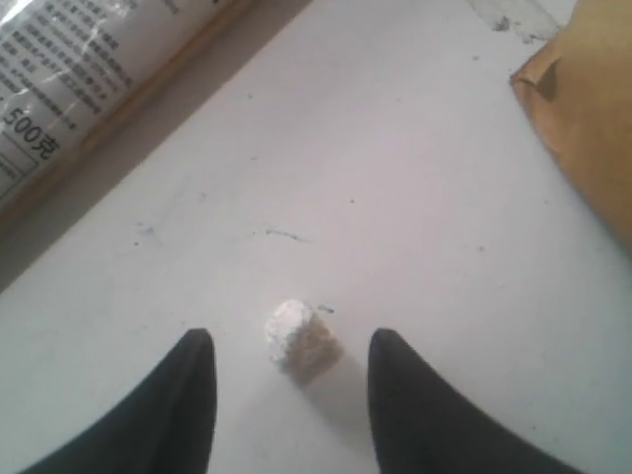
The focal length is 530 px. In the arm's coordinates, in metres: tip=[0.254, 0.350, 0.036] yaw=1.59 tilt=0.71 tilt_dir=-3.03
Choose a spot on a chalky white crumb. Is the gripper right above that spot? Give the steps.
Chalky white crumb: at (303, 337)
Where the gripper would land: (297, 393)
Gap right in the image ≈ 0.002 m
Gap up in the image ≈ 0.013 m
Image right, in the arm's axes = (cos(yaw), sin(yaw)) = (cos(1.59), sin(1.59)) = (-0.019, 1.000)
Image up, in the arm's axes = (-sin(yaw), cos(yaw)) = (-1.000, -0.019)
Move = gap right × image right + gap up × image up = 0.002 × (-0.019, 1.000) + 0.013 × (-1.000, -0.019) = (-0.013, 0.002) m
Target = tip + move = (0.254, 0.350) + (-0.013, 0.002) = (0.241, 0.352) m
Distance to move = √((-0.013)² + 0.002²) = 0.013 m
Lined up (within 0.02 m)? 0.013 < 0.02, so yes
